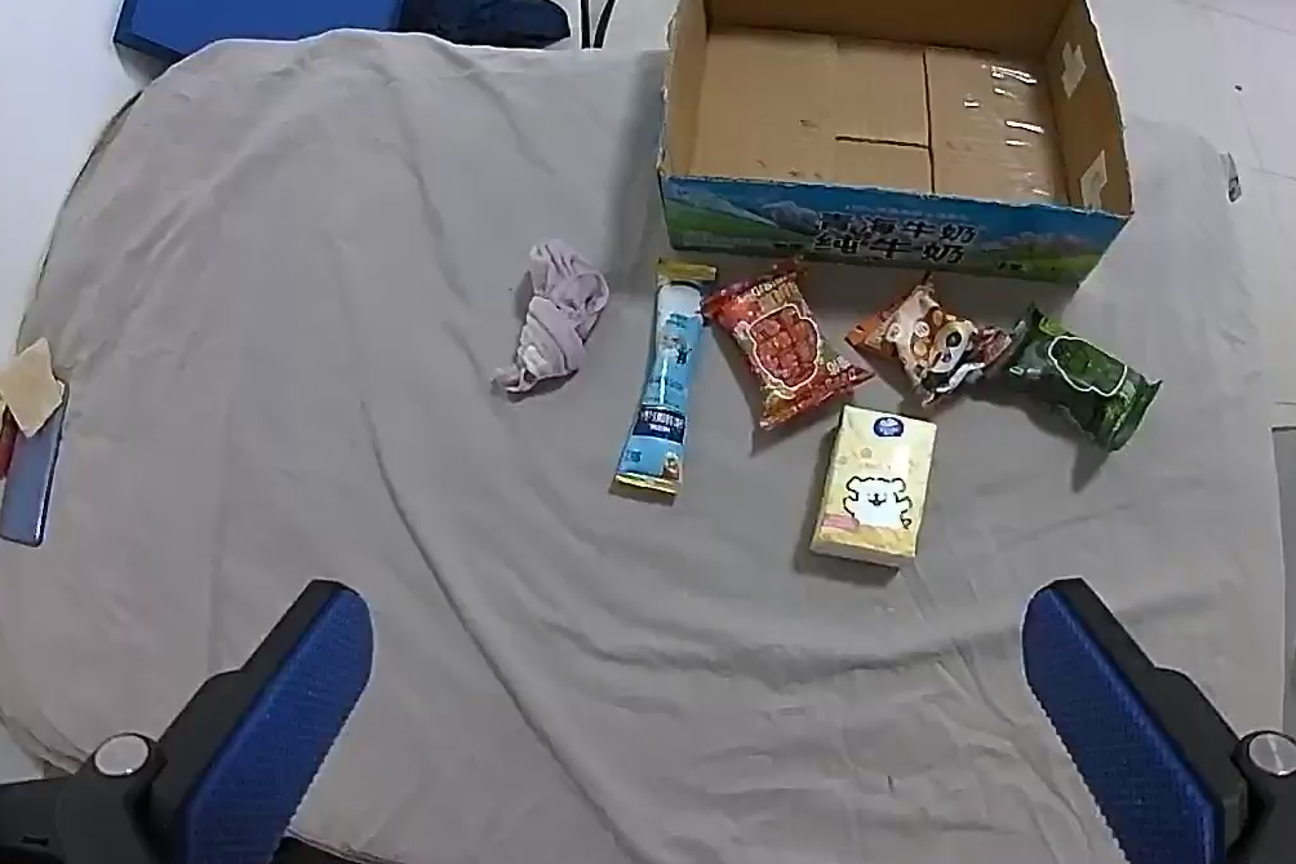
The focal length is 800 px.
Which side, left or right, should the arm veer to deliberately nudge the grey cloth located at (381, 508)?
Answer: Left
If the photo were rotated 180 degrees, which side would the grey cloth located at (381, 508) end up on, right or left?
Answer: Right
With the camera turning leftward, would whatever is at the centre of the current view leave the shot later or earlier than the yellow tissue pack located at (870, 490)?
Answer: Later
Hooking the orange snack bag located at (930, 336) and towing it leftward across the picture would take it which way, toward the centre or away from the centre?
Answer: Toward the centre
